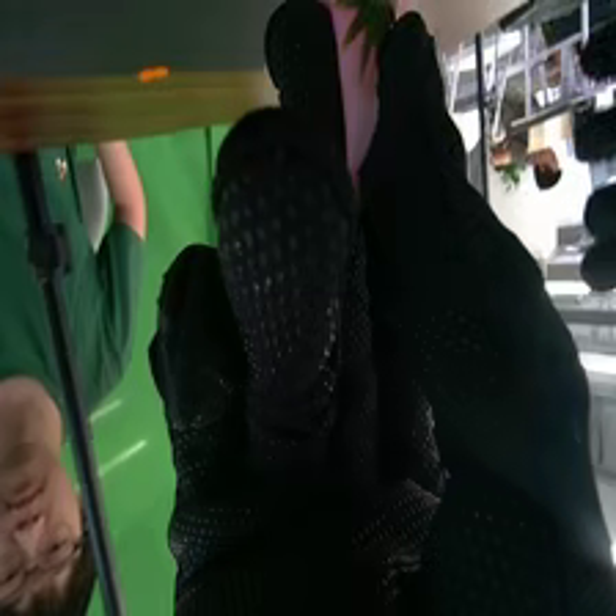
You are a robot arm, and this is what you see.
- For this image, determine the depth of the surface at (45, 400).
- That's 572 millimetres.
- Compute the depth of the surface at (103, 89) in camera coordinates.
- Its depth is about 250 millimetres.
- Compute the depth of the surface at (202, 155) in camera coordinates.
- 1223 millimetres, roughly.
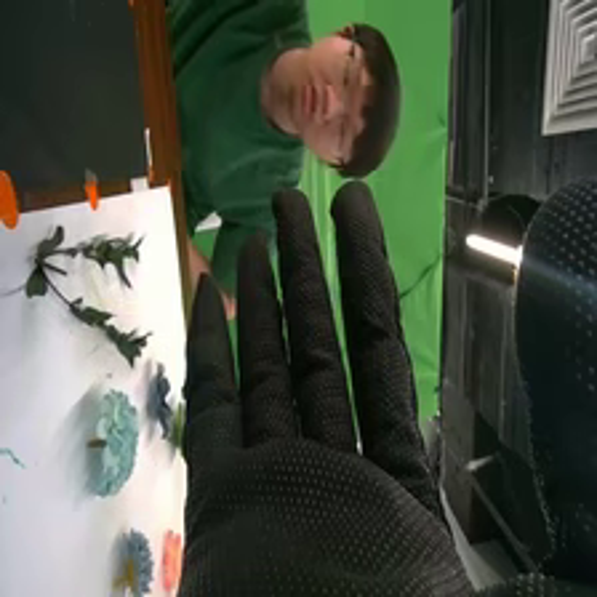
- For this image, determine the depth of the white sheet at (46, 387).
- That's 188 millimetres.
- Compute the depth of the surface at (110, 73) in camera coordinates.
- Its depth is about 288 millimetres.
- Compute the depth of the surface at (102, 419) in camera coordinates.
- 214 millimetres, roughly.
